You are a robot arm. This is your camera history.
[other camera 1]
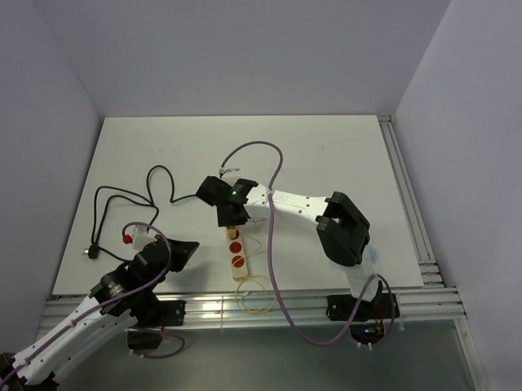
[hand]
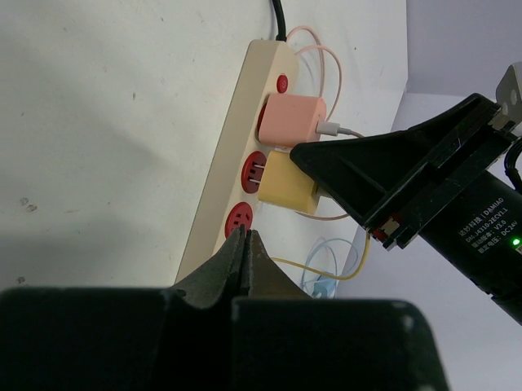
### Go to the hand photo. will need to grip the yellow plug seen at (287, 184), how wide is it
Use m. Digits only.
0.043

